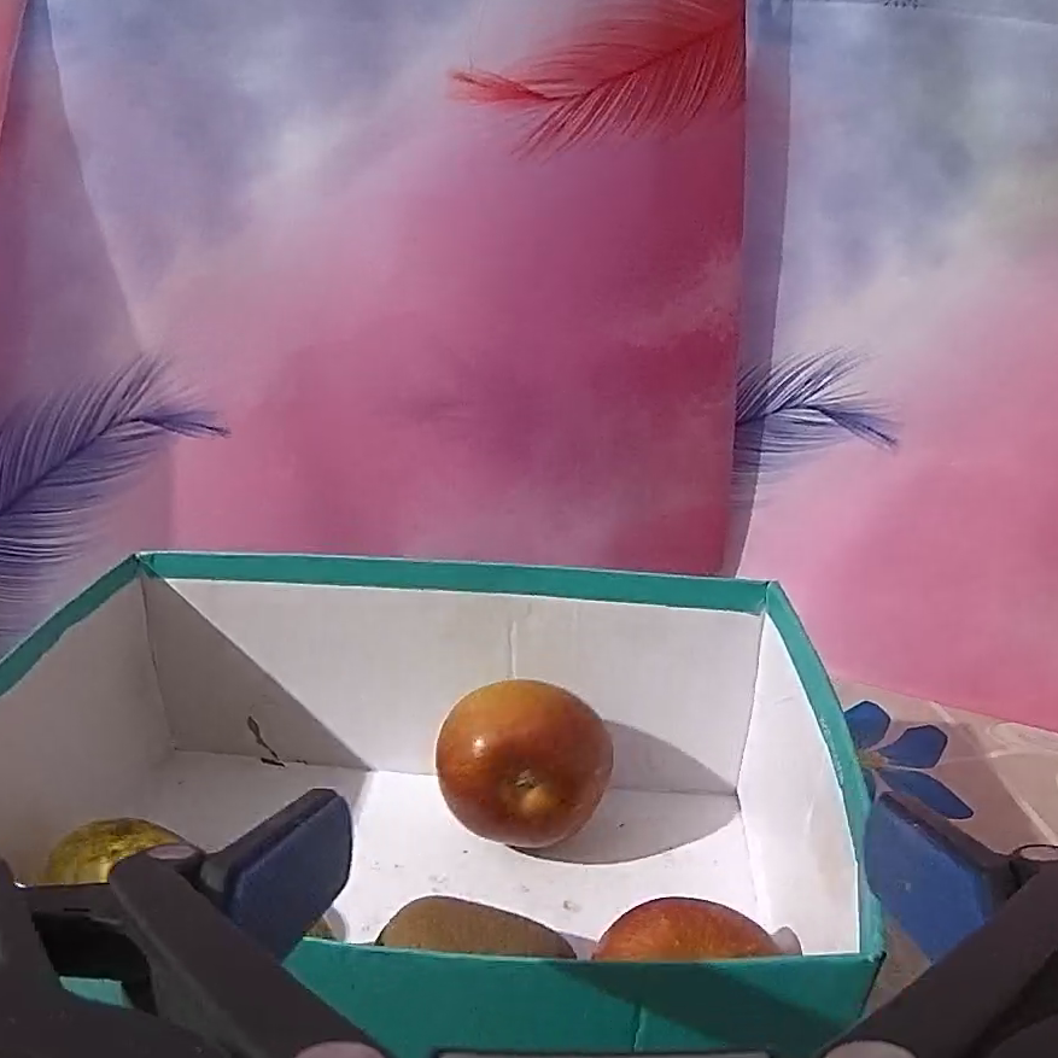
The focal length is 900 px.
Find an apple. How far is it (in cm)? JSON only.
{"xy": [521, 761], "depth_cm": 33.2}
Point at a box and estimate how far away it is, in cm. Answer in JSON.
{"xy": [193, 690], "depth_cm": 38.9}
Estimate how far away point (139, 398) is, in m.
0.396
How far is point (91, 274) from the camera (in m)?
0.365
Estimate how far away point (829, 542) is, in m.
0.489
